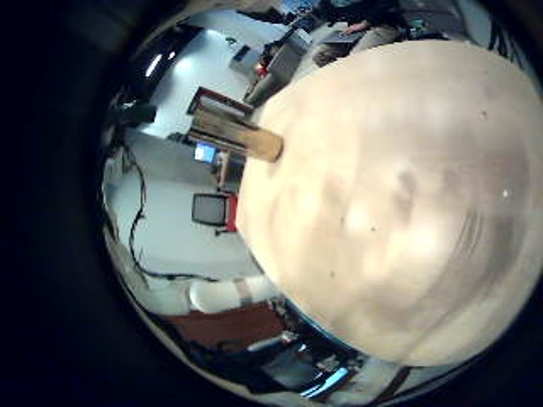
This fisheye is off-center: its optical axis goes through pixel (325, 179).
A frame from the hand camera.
> Work out whether point (433, 251) or point (224, 104) is the more distant one.
Point (224, 104)
> i need the depth for point (421, 255)
Roughly is fine. Say it as you would aloud.
Thirteen centimetres
> is the camera less than 100 centimetres away from point (258, 78)
No
> Point (428, 200) — depth? Roughly is fine. Say it as you would aloud.
Fifteen centimetres
